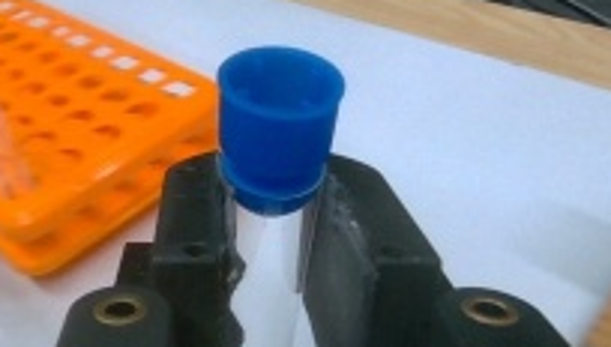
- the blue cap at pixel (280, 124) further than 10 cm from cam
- No.
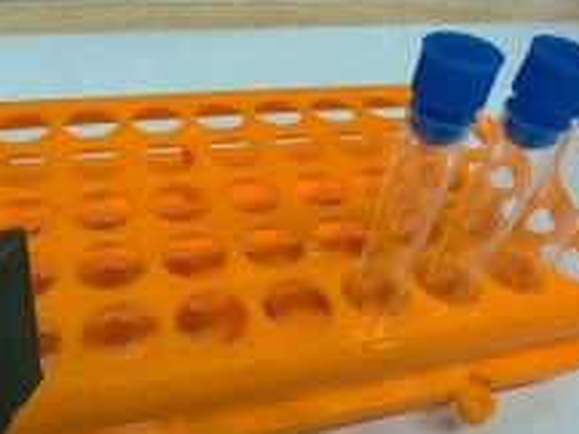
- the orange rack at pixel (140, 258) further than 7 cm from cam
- Yes.
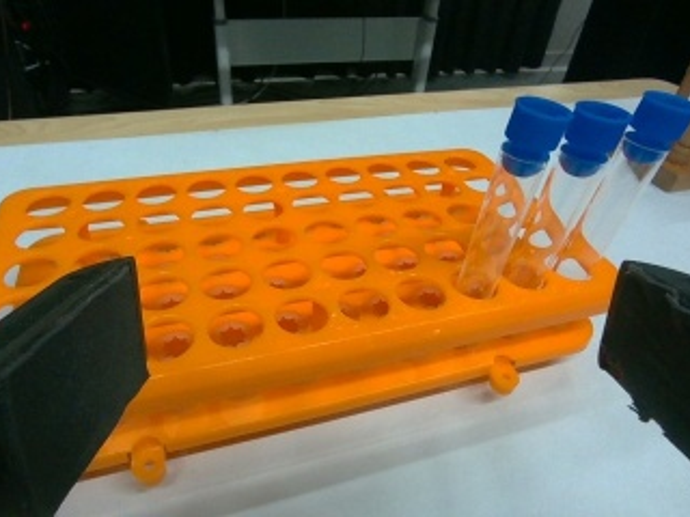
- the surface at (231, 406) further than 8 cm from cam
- Yes.
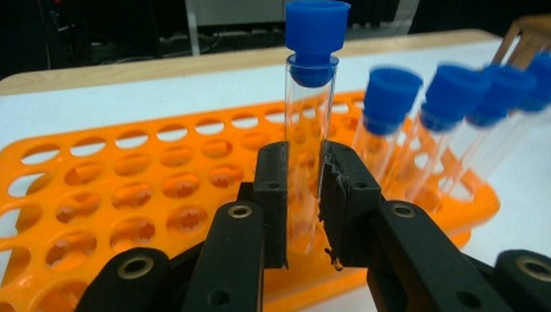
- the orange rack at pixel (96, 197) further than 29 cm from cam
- No.
